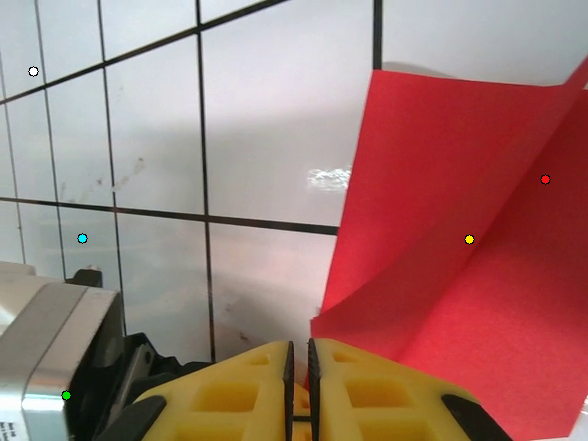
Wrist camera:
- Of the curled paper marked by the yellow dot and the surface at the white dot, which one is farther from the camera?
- The surface at the white dot
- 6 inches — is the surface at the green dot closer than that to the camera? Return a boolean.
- True
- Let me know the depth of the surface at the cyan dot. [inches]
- 11.7 inches
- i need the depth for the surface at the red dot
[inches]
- 4.2 inches
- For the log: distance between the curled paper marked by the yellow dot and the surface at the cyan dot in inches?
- 11.6 inches
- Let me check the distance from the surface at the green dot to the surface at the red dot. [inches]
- 5.9 inches
